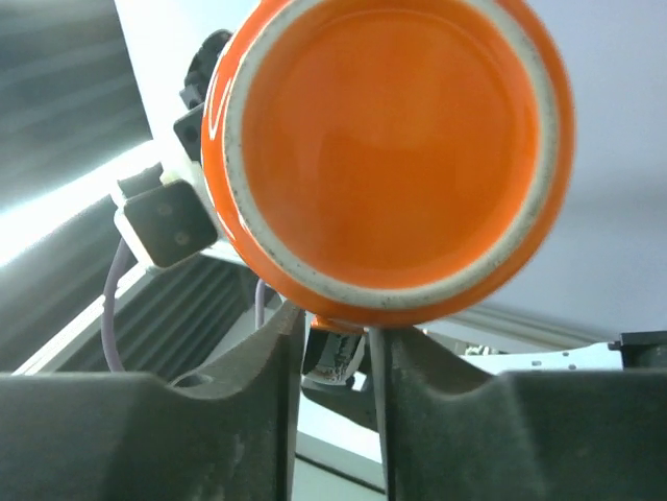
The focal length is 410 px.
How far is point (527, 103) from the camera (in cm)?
9.6
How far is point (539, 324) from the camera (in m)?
0.70
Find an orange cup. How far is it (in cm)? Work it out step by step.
Pixel: (388, 140)
Endpoints: (202, 162), (571, 162)
Apparent span = 571 − 202 = 369 px
Real span ≈ 9.1 cm
Depth = focal length × real span ÷ apparent span = 410 × 9.1 ÷ 369 = 10.1 cm
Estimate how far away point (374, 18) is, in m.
0.10
